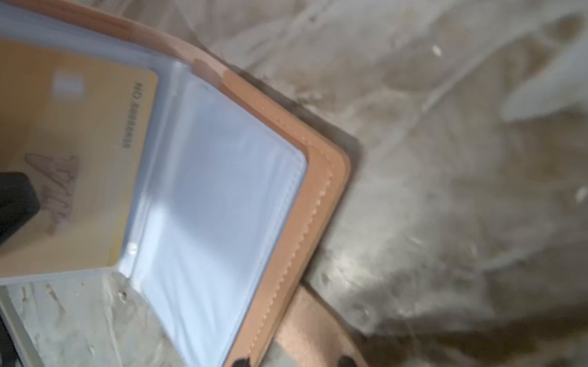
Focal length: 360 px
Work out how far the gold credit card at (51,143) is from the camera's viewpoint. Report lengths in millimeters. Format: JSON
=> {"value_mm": 117}
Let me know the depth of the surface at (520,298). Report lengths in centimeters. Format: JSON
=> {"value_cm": 7.7}
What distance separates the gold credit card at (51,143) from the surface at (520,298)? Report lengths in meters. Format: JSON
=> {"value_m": 0.137}
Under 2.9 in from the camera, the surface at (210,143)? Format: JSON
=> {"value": false}
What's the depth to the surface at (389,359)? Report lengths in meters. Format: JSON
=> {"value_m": 0.095}
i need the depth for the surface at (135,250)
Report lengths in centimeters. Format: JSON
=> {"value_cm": 15.8}
